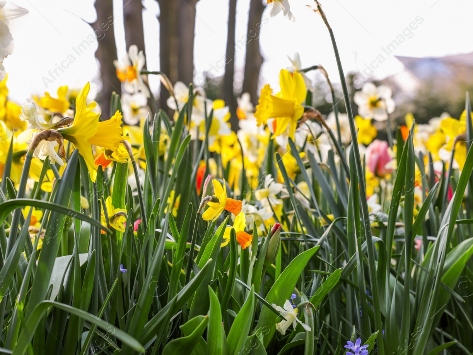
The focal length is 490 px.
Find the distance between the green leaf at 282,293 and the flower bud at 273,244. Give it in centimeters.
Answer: 5.1 cm
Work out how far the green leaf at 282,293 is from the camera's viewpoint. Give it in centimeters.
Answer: 47.8 cm
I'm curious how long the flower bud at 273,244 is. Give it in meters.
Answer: 0.045 m
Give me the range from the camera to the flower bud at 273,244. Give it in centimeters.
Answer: 49.8 cm
